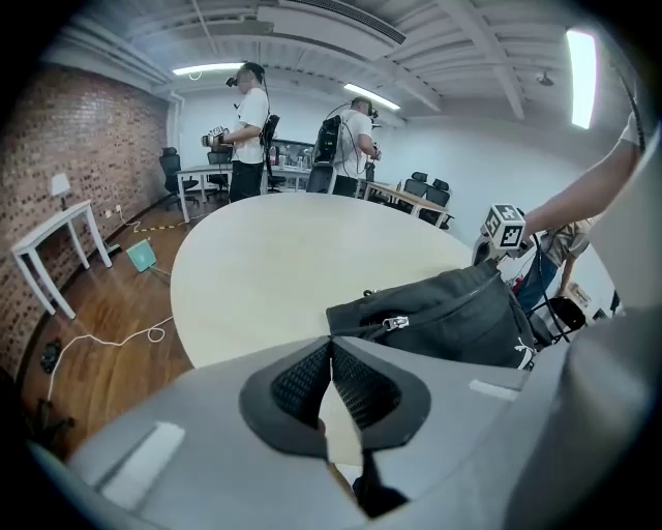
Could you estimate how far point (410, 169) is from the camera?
3372 mm

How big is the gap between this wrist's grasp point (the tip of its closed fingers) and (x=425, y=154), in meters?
4.396

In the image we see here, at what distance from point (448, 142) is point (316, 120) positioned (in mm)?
3166

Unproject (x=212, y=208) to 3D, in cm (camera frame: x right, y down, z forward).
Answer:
(-228.9, -104.6, 250.5)

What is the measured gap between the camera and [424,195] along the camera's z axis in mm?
2717

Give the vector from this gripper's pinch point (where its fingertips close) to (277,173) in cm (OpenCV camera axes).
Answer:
(-71.4, -123.6, 173.5)

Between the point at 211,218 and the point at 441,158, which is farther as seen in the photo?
the point at 441,158

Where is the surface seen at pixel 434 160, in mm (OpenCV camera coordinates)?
(2315, -2270, 2737)

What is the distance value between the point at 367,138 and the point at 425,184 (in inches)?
84.38

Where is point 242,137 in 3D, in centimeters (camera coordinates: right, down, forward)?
(-67.7, -96.2, 90.7)

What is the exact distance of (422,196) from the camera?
262.6 cm

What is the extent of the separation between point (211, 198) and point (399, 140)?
5.069m

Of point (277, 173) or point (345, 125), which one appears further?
point (277, 173)

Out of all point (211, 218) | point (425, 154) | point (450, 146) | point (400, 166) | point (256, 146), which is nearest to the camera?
point (211, 218)

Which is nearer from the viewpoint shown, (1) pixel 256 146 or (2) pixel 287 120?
(1) pixel 256 146

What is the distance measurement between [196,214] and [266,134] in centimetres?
222.0

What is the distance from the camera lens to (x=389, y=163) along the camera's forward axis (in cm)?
391.7

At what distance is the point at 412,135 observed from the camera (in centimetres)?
307.4

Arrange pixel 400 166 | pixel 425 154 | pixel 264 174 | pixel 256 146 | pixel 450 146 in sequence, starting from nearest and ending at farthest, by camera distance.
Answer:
pixel 256 146
pixel 264 174
pixel 450 146
pixel 425 154
pixel 400 166

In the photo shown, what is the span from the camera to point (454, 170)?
2.397 m

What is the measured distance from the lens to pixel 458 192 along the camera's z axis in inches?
95.99

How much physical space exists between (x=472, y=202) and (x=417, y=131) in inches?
89.87

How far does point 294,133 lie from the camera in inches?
127.81

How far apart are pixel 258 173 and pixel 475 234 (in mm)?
3511

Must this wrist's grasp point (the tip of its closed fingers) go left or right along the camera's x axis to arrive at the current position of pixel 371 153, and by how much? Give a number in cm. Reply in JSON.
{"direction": "right", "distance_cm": 34.4}

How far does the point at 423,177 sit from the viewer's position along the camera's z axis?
250.4 cm
